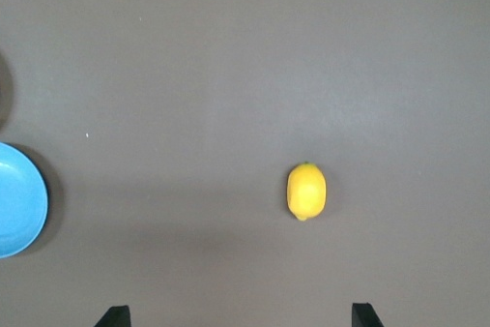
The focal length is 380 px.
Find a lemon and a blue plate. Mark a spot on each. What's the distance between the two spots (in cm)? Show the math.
Lemon: at (305, 180), depth ≈ 57.3 cm
Blue plate: at (0, 192), depth ≈ 63.3 cm
Gap in the image plane ≈ 51.5 cm
Depth gap = 63.3 - 57.3 = 6.0 cm
Straight-line distance = √(gap in the image plane² + depth gap²) = √(51.5² + 6.0²) = 51.8 cm
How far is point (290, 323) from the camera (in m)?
0.659
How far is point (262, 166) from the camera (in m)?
0.630
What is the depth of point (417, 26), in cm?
60.0
